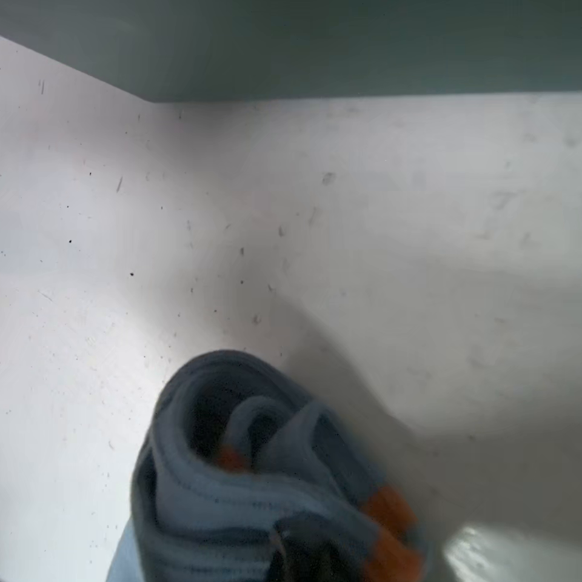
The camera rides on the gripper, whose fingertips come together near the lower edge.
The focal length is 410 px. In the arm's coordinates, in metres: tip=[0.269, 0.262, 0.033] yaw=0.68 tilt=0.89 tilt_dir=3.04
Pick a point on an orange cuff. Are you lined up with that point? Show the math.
Orange cuff: at (395, 545)
Going straight down, the gripper lands at: (352, 541)
Error right in the picture ~ 0.020 m
Error up in the picture ~ 0.007 m
Picture right, in the arm's axes = (cos(yaw), sin(yaw)) = (cos(0.68), sin(0.68)) = (0.778, 0.629)
Picture up, in the arm's axes = (-sin(yaw), cos(yaw)) = (-0.629, 0.778)
Move = error right * picture right + error up * picture up = 0.020 * (0.778, 0.629) + 0.007 * (-0.629, 0.778) = (0.011, 0.018) m
Target = tip + move = (0.269, 0.262) + (0.011, 0.018) = (0.280, 0.280) m
Distance to move = sqrt(0.011**2 + 0.018**2) = 0.021 m
Lined up (within 0.02 m)? 0.021 >= 0.02, so no
